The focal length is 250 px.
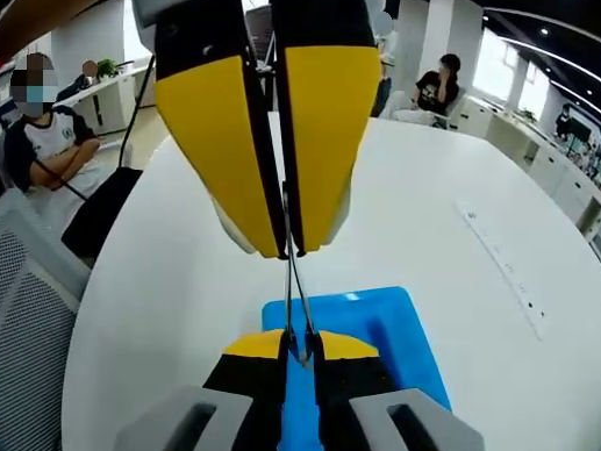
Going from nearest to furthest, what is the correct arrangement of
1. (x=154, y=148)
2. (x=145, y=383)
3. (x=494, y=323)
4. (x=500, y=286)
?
(x=145, y=383), (x=494, y=323), (x=500, y=286), (x=154, y=148)

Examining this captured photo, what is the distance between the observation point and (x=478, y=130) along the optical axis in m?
2.296

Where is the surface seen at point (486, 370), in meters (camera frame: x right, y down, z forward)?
(0.199, 0.157, 0.173)

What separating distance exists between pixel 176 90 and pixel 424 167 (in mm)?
548

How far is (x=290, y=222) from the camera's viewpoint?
0.202 feet

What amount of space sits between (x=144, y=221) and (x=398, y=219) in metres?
0.370

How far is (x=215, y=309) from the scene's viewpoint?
0.727 feet

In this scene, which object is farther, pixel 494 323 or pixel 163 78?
pixel 494 323

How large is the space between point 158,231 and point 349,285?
250 mm

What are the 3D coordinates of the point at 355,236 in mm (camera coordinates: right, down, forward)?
(70, 14, 312)

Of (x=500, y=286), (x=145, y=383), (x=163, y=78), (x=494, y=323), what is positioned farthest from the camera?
(x=500, y=286)

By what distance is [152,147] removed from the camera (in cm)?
209.2

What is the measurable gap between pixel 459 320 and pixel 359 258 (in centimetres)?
14.5

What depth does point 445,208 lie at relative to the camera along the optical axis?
380 millimetres

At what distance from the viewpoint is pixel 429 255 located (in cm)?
29.6

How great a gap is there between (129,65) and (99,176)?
4.091 meters

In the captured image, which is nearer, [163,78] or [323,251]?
[163,78]

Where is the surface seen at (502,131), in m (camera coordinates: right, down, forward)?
(2.327, -1.070, 1.963)

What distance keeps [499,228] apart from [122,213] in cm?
65.1

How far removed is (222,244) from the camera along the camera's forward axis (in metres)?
0.286

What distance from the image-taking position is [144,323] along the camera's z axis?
0.644ft

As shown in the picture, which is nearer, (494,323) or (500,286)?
(494,323)

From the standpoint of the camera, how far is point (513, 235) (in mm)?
341
